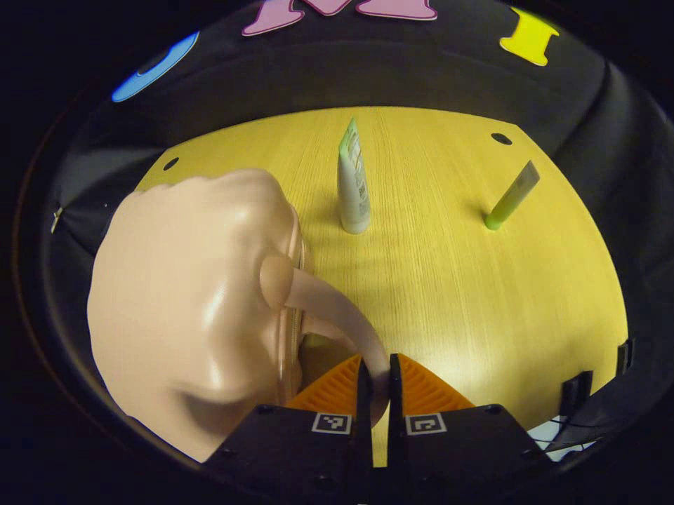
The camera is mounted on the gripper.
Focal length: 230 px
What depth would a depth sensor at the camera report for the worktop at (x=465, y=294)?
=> 9.7 inches
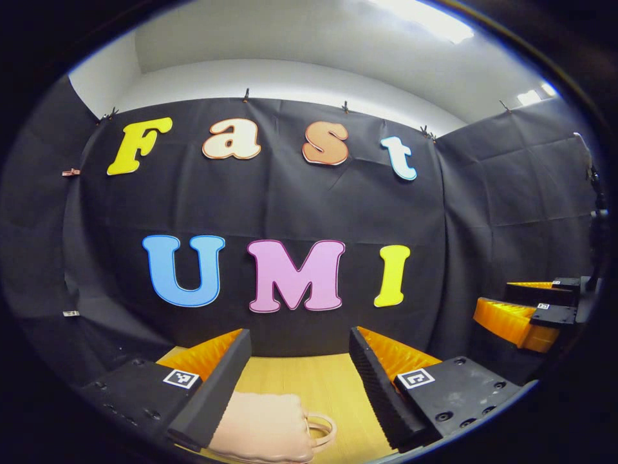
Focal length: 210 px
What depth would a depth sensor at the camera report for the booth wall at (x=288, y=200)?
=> 32.0 inches
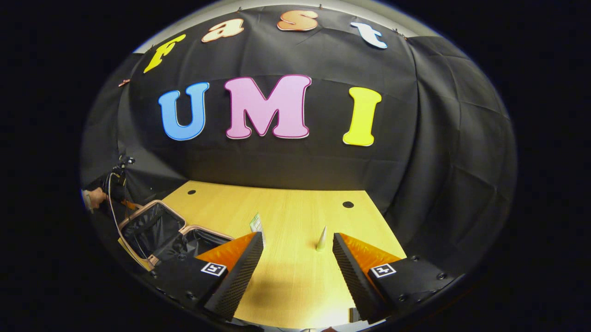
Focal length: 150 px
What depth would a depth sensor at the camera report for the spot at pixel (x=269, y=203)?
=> 24.7 inches
